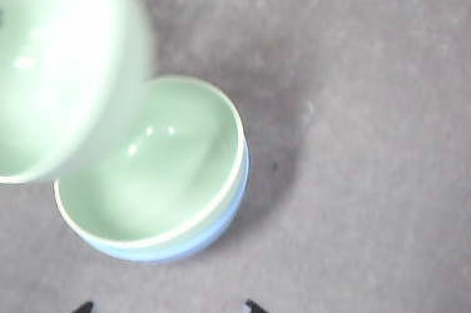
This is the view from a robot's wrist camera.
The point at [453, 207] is 0 cm above the table.
